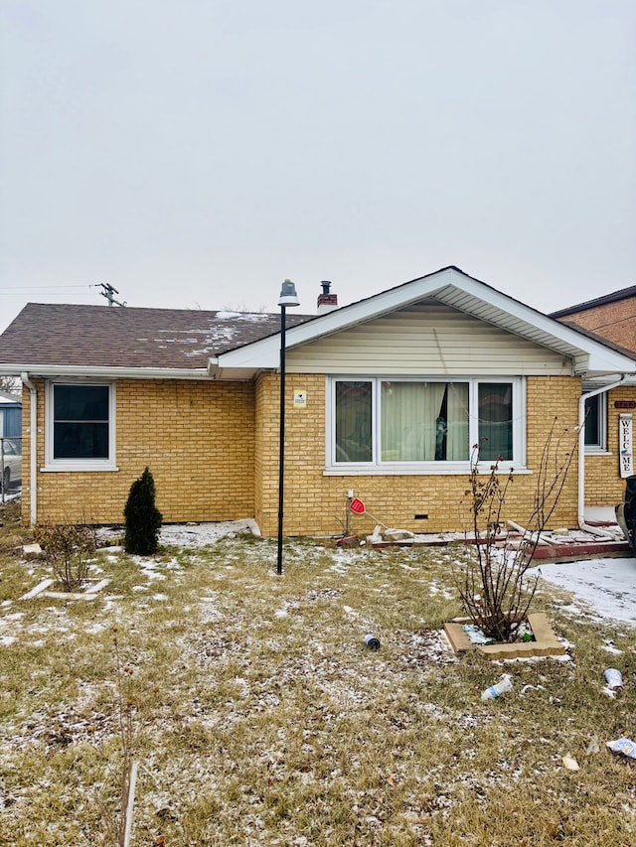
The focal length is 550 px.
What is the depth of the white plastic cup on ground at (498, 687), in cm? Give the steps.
Opposite edges: (482, 700), (511, 680)
Real span ≈ 23.7 cm
Span in the image = √((511 − 482)² + (700 − 680)²) = 35 px
Distance = focal length × real span ÷ span in the image = 550 × 23.7 ÷ 35 = 372.4 cm
